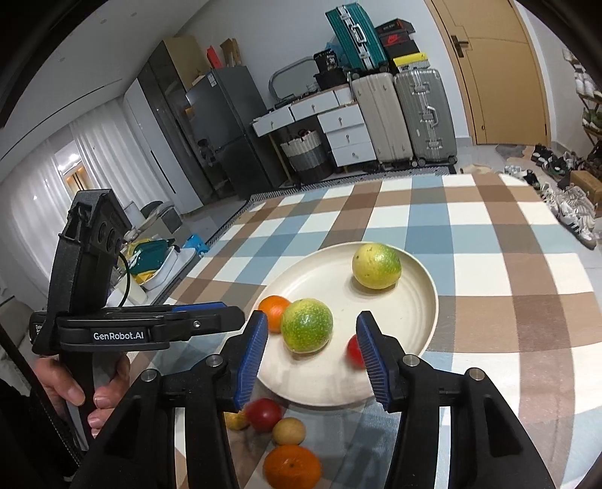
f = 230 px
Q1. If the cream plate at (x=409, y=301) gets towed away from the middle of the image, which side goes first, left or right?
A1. right

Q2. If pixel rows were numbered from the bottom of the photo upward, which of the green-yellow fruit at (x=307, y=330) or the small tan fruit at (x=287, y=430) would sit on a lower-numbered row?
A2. the small tan fruit

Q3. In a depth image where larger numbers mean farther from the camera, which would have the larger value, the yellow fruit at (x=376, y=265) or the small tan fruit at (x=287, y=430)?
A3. the yellow fruit

